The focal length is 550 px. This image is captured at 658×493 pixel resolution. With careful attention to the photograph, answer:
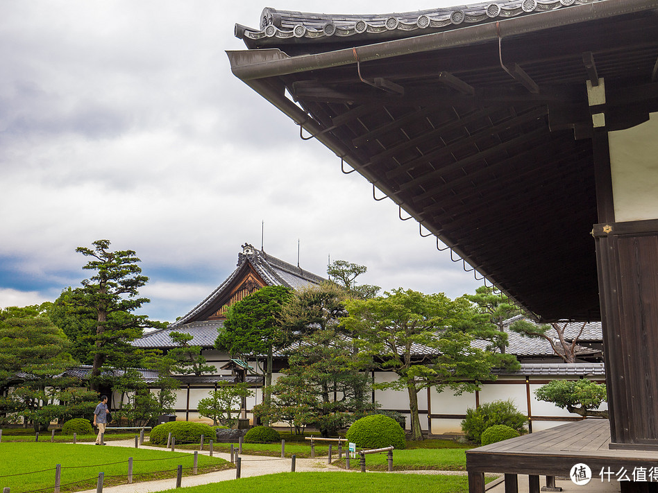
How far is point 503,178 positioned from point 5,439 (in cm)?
2000

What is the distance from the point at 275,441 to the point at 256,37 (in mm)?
17585

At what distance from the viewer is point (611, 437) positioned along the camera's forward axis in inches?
138

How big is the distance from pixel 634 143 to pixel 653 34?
881 mm

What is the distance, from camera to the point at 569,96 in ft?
13.0

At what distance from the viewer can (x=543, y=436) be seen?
5.32 m

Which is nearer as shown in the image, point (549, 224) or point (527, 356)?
point (549, 224)

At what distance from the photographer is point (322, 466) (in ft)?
43.6

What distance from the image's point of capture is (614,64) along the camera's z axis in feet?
11.6

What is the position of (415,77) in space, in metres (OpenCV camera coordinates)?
(0.55, -1.08, 3.54)

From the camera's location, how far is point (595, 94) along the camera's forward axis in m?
3.80

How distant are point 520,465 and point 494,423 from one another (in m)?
15.5

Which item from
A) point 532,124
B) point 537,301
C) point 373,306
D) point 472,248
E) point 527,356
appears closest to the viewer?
point 532,124

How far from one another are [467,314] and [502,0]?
16703 millimetres

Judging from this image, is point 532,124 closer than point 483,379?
Yes

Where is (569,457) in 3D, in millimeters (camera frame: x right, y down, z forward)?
(1473, 1294, 3416)

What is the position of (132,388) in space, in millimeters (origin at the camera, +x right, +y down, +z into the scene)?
(-8240, 5958, 22784)

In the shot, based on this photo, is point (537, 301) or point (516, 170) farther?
point (537, 301)

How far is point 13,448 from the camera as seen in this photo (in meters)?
15.4

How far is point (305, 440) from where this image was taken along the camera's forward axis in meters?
19.2

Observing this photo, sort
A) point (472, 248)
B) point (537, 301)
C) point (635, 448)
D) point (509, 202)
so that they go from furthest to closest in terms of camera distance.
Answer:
1. point (537, 301)
2. point (472, 248)
3. point (509, 202)
4. point (635, 448)

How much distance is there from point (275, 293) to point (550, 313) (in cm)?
1200

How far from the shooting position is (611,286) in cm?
366
